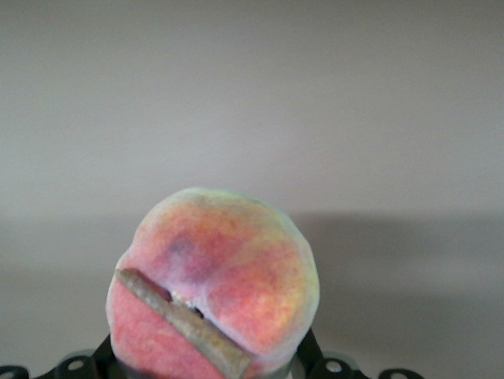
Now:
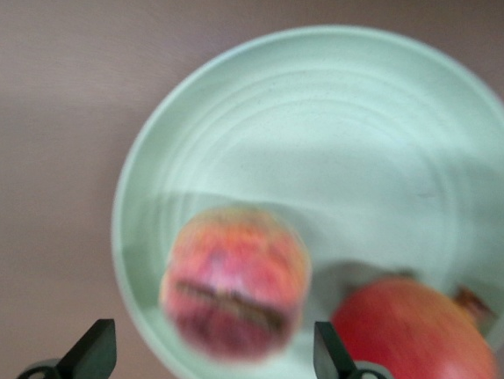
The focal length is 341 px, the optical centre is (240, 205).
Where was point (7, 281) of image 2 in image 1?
[473, 285]
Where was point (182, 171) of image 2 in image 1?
out of view
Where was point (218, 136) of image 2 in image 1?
out of view
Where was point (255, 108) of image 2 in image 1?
out of view
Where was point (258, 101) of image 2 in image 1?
out of view
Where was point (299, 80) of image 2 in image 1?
out of view
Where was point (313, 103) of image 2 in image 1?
out of view
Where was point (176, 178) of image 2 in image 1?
out of view
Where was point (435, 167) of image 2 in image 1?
out of view
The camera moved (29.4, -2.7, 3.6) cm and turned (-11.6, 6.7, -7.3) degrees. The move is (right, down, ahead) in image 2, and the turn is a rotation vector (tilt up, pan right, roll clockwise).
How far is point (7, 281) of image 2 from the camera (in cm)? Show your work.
Match in image 1: (473, 285)
Lens distortion: small
With the camera's turn undone = (473, 285) rotated by (11.6, -6.7, 7.3) degrees = (406, 235)
Parallax in x = 406 - 7 = 399 px
Pixels from centre = 406 - 240 = 166 px
Depth = (focal length * move right - pixels from centre * move ahead) / parallax = (341 * 29.4 - 166 * 3.6) / 399 = (10025.4 - 597.6) / 399 = 9427.8 / 399 = 23.6 cm
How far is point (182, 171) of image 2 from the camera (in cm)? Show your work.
Match in image 1: out of view, so can't triangulate
Depth ~ 19.8 cm
